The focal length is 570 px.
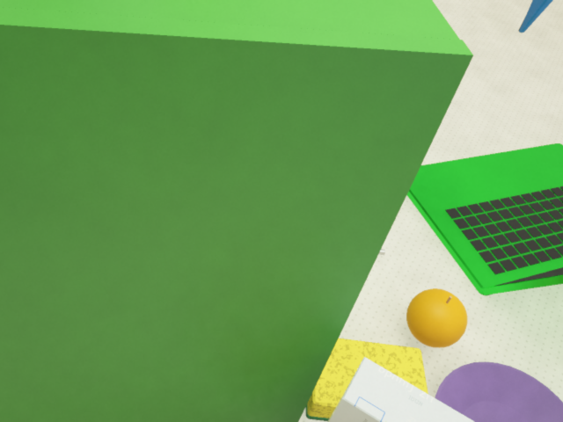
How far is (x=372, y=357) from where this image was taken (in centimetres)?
56.9

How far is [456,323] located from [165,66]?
0.473 metres

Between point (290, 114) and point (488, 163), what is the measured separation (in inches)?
27.33

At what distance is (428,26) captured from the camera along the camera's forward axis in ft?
0.812

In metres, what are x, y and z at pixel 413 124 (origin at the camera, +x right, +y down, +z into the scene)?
(0.059, -0.039, 0.258)

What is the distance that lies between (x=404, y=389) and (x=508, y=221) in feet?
1.515

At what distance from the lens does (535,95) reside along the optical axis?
1.053 meters

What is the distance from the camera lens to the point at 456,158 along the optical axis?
2.881 feet

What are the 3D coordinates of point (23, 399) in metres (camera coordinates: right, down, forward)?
(-0.175, 0.128, 0.383)

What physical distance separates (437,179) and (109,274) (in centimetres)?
60.7

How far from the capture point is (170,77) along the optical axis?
0.717 feet

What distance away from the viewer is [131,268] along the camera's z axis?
0.299m

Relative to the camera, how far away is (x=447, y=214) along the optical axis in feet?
2.524

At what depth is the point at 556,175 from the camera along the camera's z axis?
874 millimetres

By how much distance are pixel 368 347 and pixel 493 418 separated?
0.474ft

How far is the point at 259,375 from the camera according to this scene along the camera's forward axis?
413mm

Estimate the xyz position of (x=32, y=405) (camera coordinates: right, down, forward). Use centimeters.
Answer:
(-17.3, 13.5, 39.1)
